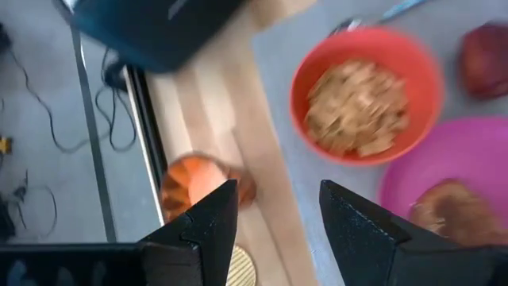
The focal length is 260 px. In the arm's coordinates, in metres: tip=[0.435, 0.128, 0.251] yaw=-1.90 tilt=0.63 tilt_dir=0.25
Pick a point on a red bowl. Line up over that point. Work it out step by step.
Red bowl: at (379, 44)
Where the gripper would land: (336, 189)
Offset right in the image: about 0.062 m
Offset up in the image: about 0.162 m
Image right, in the arm's axes = (cos(yaw), sin(yaw)) = (cos(-1.90), sin(-1.90)) = (-0.323, -0.946)
Image up, in the arm's axes = (-sin(yaw), cos(yaw)) = (0.946, -0.323)
Move = offset right * image right + offset up * image up = 0.062 * (-0.323, -0.946) + 0.162 * (0.946, -0.323) = (0.133, -0.111) m
New position = tip + move = (0.435, 0.128) + (0.133, -0.111) = (0.568, 0.017) m
Distance to move = sqrt(0.133^2 + (-0.111)^2) = 0.173 m
Already lined up (within 0.02 m)? 0.173 >= 0.02, so no
